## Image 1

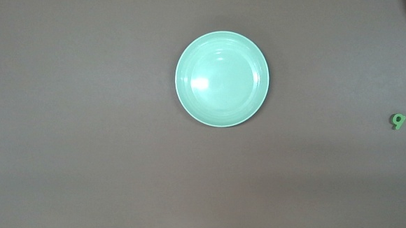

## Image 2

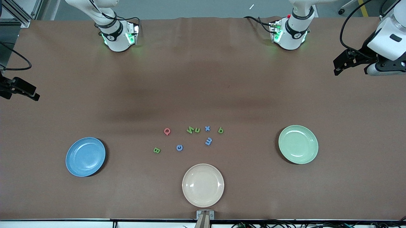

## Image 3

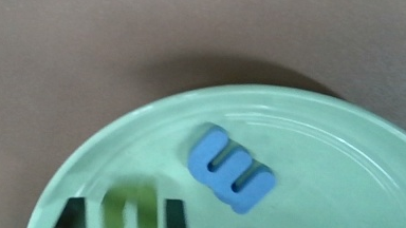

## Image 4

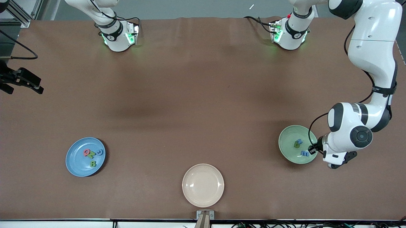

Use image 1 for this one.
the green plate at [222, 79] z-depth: 597 mm
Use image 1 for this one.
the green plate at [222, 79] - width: 200 mm
